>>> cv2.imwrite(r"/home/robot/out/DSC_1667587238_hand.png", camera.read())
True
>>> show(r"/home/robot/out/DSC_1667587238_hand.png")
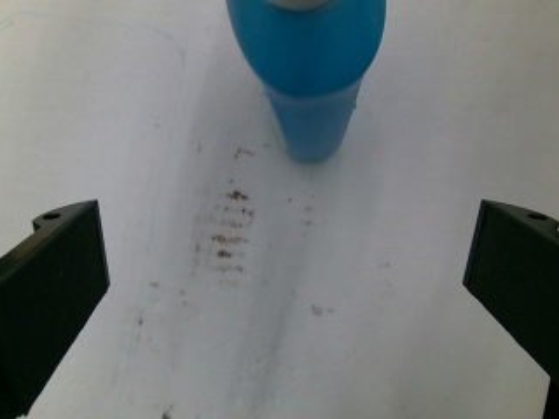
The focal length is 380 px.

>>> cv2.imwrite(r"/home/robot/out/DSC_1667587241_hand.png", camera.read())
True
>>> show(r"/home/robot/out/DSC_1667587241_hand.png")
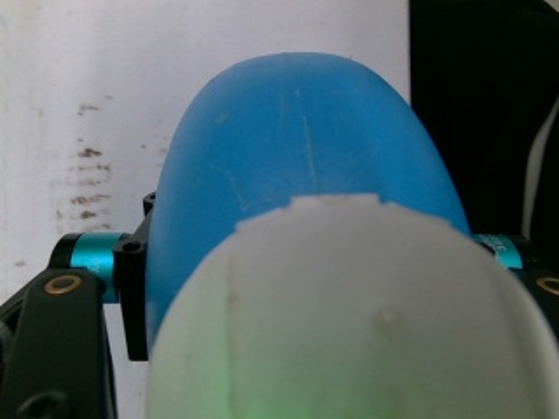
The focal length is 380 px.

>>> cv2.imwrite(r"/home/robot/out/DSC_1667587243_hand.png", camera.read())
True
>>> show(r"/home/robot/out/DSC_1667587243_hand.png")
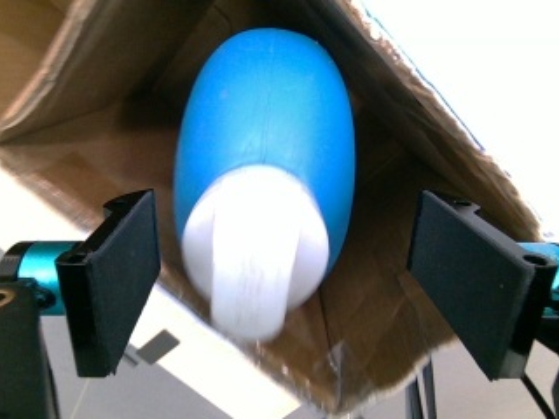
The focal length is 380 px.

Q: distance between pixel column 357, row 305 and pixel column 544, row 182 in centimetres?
19.4 cm
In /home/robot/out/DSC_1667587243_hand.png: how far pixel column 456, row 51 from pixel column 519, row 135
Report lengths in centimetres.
7.5 cm
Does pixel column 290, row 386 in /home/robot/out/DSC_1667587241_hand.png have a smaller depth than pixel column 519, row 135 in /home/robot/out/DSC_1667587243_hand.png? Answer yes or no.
yes
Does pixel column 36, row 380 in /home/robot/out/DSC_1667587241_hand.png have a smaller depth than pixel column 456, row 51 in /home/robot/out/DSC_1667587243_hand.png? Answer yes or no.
yes
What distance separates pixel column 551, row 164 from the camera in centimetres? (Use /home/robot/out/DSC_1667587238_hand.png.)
27.4 cm
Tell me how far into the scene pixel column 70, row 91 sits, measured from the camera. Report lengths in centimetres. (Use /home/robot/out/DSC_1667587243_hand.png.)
12.5 cm
